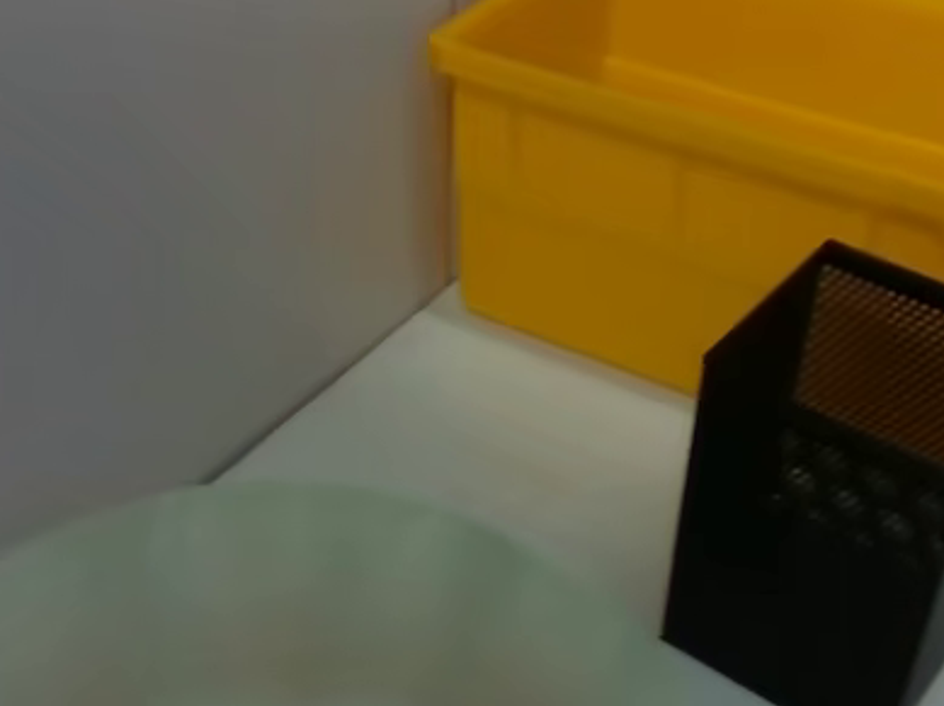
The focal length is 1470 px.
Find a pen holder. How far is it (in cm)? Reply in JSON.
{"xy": [877, 588], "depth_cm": 38.2}
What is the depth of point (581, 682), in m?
0.389
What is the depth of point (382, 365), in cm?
55.5
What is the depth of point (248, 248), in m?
0.468
